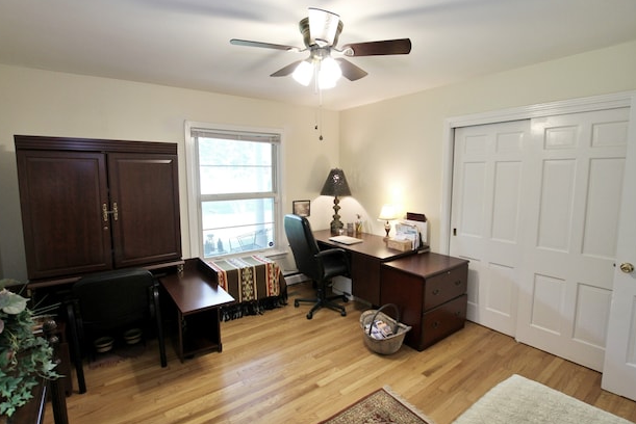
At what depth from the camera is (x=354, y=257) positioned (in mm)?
3234

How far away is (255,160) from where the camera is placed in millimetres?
3747

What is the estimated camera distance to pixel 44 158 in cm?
217

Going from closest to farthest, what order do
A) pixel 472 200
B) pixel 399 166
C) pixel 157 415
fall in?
pixel 157 415, pixel 472 200, pixel 399 166

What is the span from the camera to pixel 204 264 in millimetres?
3020

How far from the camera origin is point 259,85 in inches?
119

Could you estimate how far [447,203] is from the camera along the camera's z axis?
3138 millimetres

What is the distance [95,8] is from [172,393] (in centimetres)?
235

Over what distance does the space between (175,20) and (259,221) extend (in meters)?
2.44

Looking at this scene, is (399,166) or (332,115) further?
(332,115)

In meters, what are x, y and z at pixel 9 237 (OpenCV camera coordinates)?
(-2.47, 0.20, 2.50)

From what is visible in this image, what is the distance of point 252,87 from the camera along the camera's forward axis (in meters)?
3.11

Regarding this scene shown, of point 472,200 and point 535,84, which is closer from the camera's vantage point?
point 535,84

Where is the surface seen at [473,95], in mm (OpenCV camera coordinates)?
(1420, -1075, 2852)

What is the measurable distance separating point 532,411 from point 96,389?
8.52ft

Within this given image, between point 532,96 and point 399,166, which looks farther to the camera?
point 399,166

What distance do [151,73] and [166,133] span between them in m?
0.61

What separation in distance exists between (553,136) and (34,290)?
13.3ft

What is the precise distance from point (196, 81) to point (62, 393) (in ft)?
8.24

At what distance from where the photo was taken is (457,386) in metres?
2.20

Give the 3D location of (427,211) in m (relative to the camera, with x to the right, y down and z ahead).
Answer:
(1.16, -0.01, 3.30)

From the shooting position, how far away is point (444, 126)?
3.07 m

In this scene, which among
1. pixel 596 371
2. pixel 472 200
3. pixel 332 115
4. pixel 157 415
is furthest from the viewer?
pixel 332 115
